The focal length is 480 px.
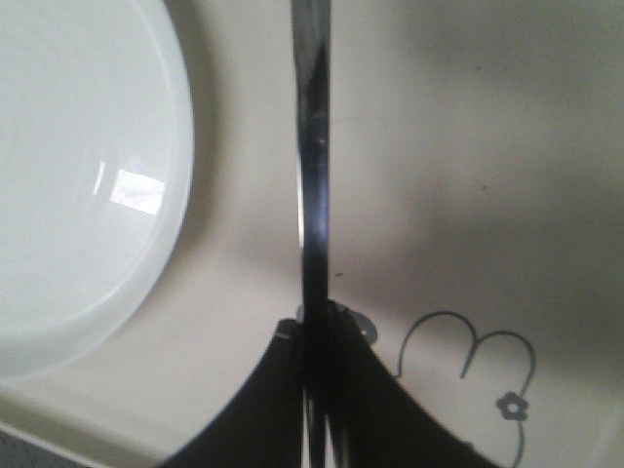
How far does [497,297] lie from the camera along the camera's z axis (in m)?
0.173

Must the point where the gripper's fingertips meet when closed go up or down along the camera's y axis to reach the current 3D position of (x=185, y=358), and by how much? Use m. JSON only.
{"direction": "down", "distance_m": 0.022}

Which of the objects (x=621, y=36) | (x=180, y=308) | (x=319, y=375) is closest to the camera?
(x=319, y=375)

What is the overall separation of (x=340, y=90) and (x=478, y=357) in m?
0.109

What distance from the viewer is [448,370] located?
0.179m

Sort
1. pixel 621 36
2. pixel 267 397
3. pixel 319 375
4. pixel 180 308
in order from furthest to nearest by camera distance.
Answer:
pixel 180 308, pixel 621 36, pixel 319 375, pixel 267 397

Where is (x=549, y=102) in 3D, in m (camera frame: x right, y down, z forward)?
(0.080, -0.040, 0.161)

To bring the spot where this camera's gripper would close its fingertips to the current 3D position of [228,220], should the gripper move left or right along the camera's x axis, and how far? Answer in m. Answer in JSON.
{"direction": "left", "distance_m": 0.033}

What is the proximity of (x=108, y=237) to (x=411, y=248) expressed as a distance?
113mm

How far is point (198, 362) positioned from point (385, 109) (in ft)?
0.394

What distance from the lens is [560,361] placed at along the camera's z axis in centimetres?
17.3

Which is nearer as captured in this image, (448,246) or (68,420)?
(448,246)

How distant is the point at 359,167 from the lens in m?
0.171

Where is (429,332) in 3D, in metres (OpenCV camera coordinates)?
(0.045, 0.041, 0.178)

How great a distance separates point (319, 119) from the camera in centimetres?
8.6

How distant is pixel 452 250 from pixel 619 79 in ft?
0.252

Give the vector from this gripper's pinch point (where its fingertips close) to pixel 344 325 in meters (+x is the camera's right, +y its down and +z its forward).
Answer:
(0.005, -0.009, -0.009)

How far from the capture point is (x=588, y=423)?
17.5 centimetres

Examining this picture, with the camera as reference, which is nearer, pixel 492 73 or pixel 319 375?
pixel 319 375

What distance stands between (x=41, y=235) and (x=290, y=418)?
0.504 ft

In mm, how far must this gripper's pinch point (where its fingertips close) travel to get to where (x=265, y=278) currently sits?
68

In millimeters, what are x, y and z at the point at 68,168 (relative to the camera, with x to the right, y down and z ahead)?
(-90, -20, 181)

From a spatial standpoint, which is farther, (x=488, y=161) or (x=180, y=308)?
(x=180, y=308)

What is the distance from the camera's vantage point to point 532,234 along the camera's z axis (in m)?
0.168

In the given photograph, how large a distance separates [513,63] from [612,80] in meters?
0.032

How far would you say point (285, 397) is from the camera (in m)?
0.080

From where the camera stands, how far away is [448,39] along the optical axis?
0.530 feet
